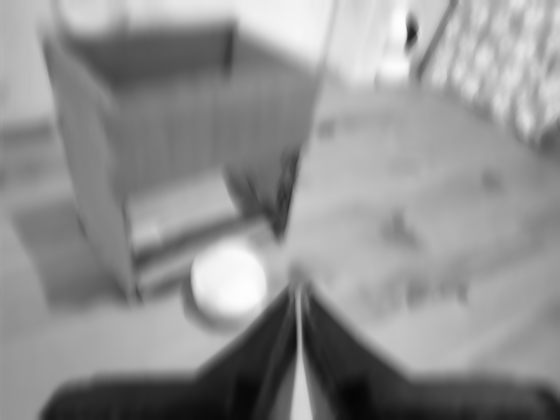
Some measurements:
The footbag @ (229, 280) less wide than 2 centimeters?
No

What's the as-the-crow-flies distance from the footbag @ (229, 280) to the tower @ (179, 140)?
About 10.9 centimeters

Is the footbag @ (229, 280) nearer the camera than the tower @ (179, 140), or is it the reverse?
The tower

